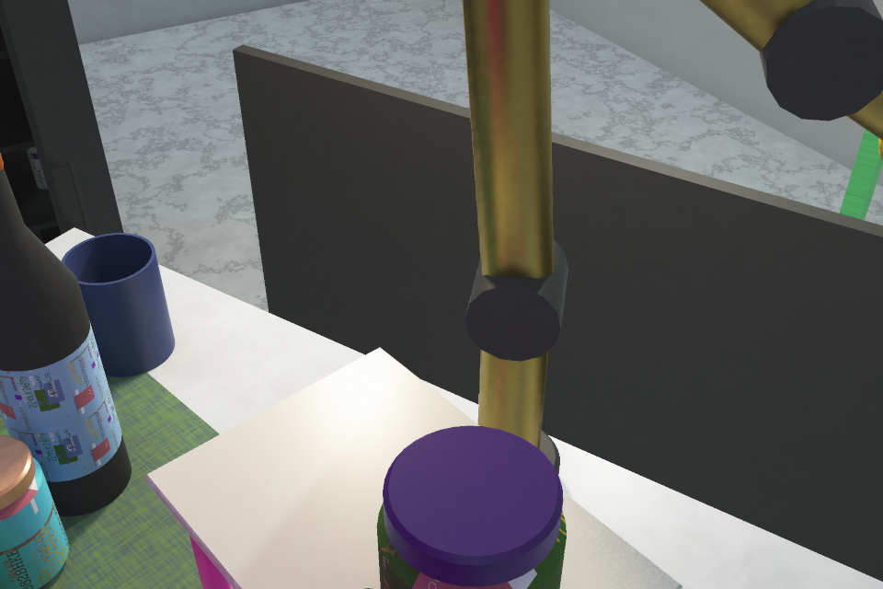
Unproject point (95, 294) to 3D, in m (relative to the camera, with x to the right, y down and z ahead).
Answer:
(-0.293, 0.000, 0.792)

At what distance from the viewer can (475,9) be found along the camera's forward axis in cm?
50.2

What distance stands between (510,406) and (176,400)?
32.5cm

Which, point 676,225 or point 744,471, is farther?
point 744,471

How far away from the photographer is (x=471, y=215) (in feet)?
3.636

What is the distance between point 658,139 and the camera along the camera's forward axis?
289.2 cm

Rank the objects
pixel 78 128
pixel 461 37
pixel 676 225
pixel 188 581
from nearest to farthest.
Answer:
pixel 188 581
pixel 676 225
pixel 78 128
pixel 461 37

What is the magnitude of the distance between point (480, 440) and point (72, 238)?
2.694 feet

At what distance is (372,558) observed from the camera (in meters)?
0.456

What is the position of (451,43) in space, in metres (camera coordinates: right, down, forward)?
(0.036, -0.934, 3.487)

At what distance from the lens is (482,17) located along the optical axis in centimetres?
50.2

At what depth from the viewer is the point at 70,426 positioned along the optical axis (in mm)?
672

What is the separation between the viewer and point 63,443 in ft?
2.223

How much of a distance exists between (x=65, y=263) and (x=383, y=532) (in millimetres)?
593

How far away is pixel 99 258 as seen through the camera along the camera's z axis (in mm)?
855

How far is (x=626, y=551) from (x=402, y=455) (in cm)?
18.4

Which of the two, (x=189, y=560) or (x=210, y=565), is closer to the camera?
(x=210, y=565)
